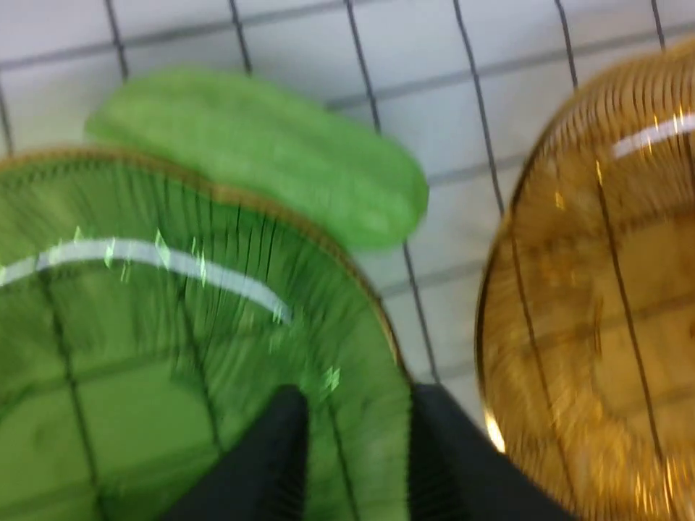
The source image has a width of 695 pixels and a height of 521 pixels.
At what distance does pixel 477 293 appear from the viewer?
28.1 cm

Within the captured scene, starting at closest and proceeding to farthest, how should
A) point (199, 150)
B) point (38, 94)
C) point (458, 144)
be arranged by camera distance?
point (199, 150)
point (38, 94)
point (458, 144)

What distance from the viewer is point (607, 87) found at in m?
0.29

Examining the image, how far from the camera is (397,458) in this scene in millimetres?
249

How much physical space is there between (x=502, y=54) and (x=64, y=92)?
0.18 m

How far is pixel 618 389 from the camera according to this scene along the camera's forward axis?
11.61 inches

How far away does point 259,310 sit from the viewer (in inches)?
10.20

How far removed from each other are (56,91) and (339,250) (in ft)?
0.40

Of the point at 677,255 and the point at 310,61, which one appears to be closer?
the point at 310,61

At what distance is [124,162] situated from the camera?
0.23 m

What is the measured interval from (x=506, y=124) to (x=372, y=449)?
5.88 inches

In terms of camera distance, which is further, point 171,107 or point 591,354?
point 591,354

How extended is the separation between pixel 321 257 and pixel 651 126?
166 millimetres

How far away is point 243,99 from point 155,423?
128 mm

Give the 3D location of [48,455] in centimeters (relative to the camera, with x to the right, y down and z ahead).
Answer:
(-11.1, 7.3, 24.4)

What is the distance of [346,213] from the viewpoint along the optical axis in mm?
230

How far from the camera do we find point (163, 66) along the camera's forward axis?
10.13 inches

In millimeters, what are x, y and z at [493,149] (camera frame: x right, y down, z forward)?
(63, -48, 285)

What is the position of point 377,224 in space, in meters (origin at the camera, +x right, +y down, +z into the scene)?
(0.011, -0.013, 0.232)

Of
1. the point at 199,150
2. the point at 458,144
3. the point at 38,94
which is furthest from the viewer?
the point at 458,144

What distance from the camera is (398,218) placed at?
0.764ft

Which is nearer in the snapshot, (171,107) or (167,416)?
(171,107)

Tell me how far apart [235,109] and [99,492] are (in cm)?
15.2
